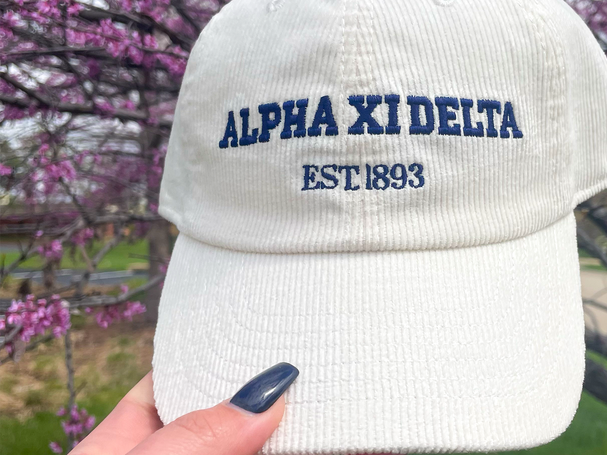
In this picture, how far from the camera is the hat brim located at (383, 343) in meters? Round it. Return JSON. Answer: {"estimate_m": 0.24}
Tell me if the white corduroy baseball cap located at (388, 204) is nearer to the camera than 0.33 metres. Return JSON. Answer: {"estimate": true}
So how far is the white corduroy baseball cap located at (388, 204) from the hat brim located at (383, 343) in meters? Round it. Return JSON. Answer: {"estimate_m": 0.05}
Camera distance of the hat crown located at (391, 109) in meters? Round it. Return JSON. Answer: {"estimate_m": 0.25}
How far into the scene is the spot at (393, 263), counting from the camera in meters? Round it. Return JSON. Answer: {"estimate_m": 0.25}
Depth to the spot at (246, 122), please. (Unit: meters) Round it. Return JSON. Answer: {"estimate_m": 0.26}
Find the distance between the spot at (433, 307) and the camera. (Unit: meters) Round it. Return JSON. Answer: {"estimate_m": 0.24}
